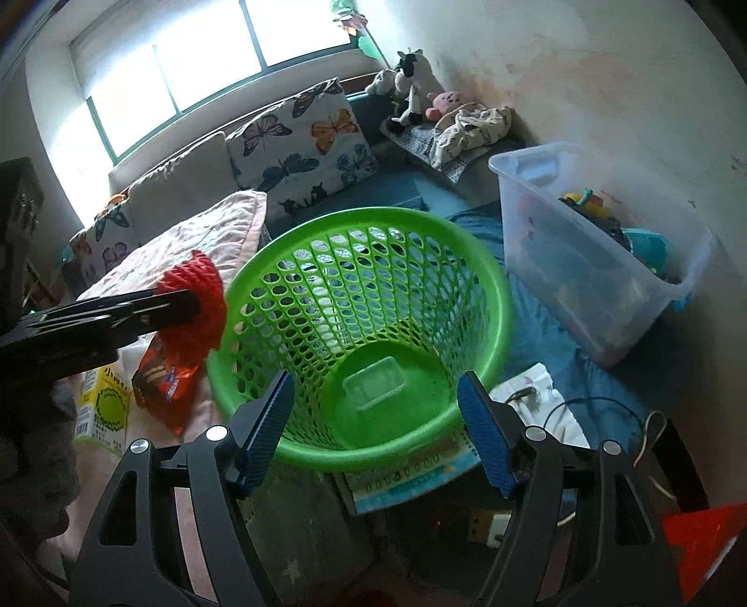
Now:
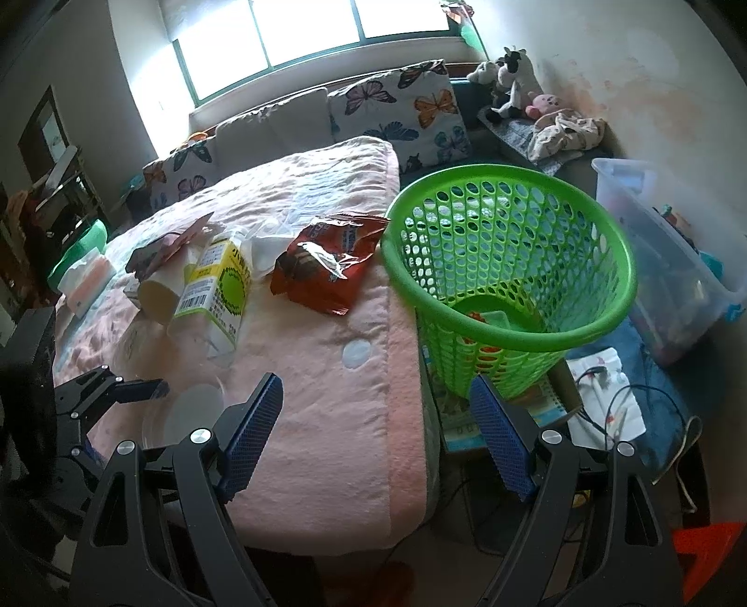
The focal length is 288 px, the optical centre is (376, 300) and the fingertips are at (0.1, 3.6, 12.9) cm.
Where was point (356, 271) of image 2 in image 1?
[186, 388]
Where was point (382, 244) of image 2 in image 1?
[208, 353]
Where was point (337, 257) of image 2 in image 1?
[175, 371]
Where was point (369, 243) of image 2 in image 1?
[198, 353]
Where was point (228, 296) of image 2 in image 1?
[107, 416]
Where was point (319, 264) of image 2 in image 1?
[160, 382]
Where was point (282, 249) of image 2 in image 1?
[136, 365]
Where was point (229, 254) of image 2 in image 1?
[101, 376]
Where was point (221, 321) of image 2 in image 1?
[105, 441]
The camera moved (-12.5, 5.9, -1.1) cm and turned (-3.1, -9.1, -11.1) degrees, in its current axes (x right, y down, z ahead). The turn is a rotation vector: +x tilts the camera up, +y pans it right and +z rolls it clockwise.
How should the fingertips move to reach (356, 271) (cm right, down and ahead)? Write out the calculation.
Same point in image 1: (186, 388)
Lens distortion: too large to triangulate
Depth by eye ≈ 24.1 cm
Right of the camera = (x − centre x) × depth / focal length = (356 − 376) × 24.1 / 288 = -1.7 cm
Down from the camera = (y − centre y) × depth / focal length = (271 − 300) × 24.1 / 288 = -2.4 cm
Offset = (right, down, depth) − fingertips = (-1.7, -2.4, 24.1) − (0.1, 3.6, 12.9) = (-1.8, -6.0, 11.2) cm
If I closed now, would that point be between the fingertips? no
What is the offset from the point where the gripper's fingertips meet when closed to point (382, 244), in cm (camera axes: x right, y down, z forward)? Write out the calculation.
Same point in image 1: (208, 353)
Lens distortion: too large to triangulate
Depth by eye ≈ 25.9 cm
Right of the camera = (x − centre x) × depth / focal length = (382 − 376) × 25.9 / 288 = 0.5 cm
Down from the camera = (y − centre y) × depth / focal length = (244 − 300) × 25.9 / 288 = -5.0 cm
Offset = (right, down, depth) − fingertips = (0.5, -5.0, 25.9) − (0.1, 3.6, 12.9) = (0.4, -8.6, 13.0) cm
If I closed now, would that point be between the fingertips? no
